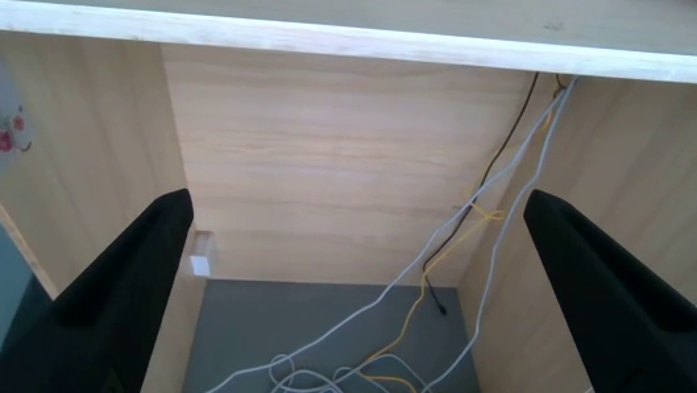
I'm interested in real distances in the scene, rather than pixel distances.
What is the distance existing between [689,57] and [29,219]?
0.486 meters

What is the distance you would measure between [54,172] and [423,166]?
27.85 inches

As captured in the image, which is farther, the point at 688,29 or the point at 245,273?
the point at 245,273

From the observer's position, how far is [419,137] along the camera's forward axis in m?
0.907

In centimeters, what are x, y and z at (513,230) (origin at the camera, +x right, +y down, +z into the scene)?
(36.4, 7.6, 97.7)

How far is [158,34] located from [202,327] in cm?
101.8

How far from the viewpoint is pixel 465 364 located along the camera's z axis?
1.115 meters

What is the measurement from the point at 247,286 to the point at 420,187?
557 mm

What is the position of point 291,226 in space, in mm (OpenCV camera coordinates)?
(-134, 74, 1048)

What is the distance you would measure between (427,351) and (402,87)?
679 millimetres

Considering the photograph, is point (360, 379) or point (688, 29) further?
point (360, 379)

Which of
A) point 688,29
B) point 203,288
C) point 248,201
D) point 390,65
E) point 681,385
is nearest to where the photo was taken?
point 681,385

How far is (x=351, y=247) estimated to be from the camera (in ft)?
3.679

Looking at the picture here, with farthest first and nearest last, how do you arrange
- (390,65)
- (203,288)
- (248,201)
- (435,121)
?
(203,288) → (248,201) → (435,121) → (390,65)

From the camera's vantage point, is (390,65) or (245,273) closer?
(390,65)

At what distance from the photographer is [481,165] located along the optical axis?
3.175 feet

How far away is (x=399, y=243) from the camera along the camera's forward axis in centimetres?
112.3

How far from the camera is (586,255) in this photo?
0.104m

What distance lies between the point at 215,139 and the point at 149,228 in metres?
0.792

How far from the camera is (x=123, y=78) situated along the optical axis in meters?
0.584

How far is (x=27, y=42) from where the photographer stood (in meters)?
0.368

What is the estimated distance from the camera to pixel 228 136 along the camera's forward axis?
85.9 centimetres

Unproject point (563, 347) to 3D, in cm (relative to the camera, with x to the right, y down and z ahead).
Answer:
(38.8, 27.3, 78.9)
